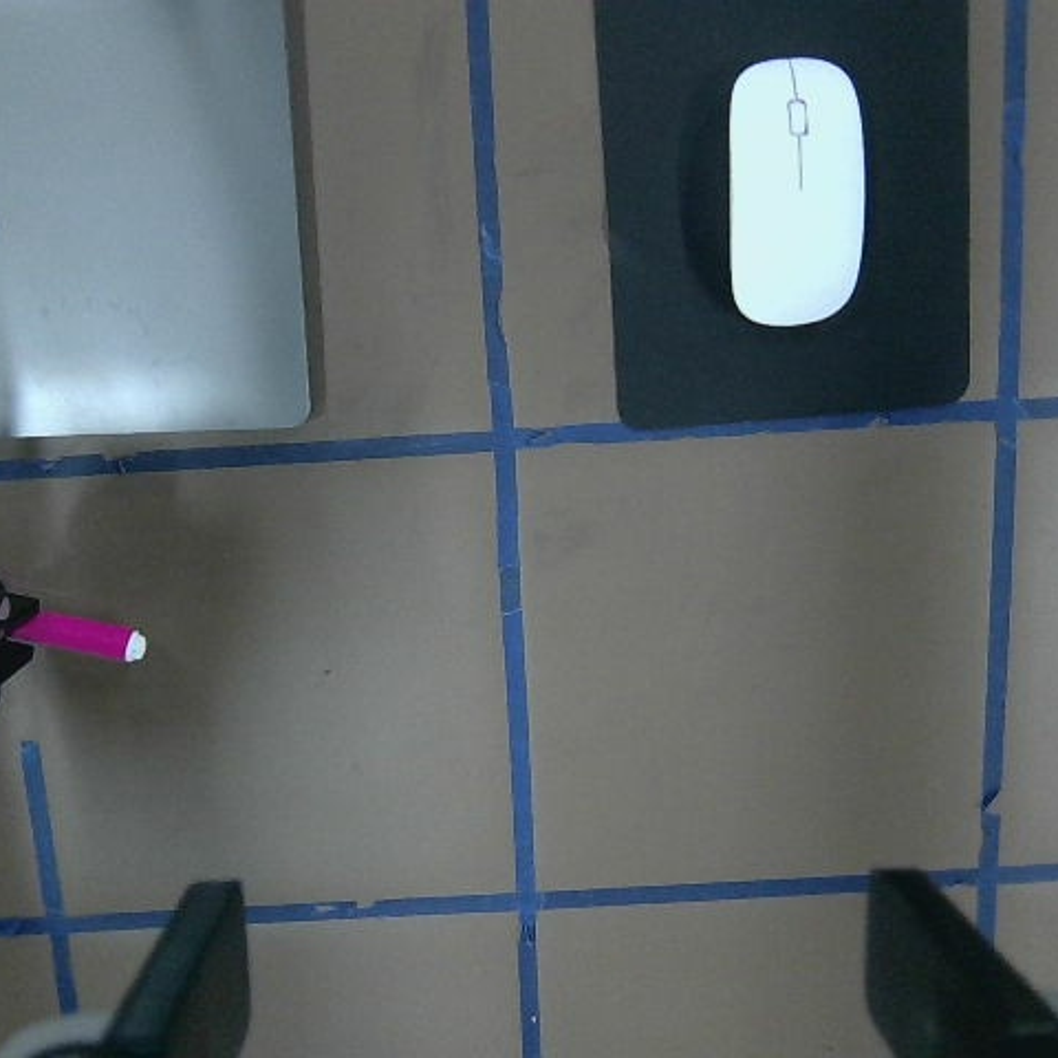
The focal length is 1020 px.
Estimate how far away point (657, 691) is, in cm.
51.1
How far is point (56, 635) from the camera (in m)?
0.458
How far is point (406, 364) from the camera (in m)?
0.481
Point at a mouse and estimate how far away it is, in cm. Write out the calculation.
Position in the image: (794, 111)
Opposite edges: (797, 58), (797, 325)
Size in pixels = 325 - 58 = 267 px
Real size ~ 11.4 cm
Depth = focal length * real size / size in pixels = 1020 * 11.4 / 267 = 43.6 cm
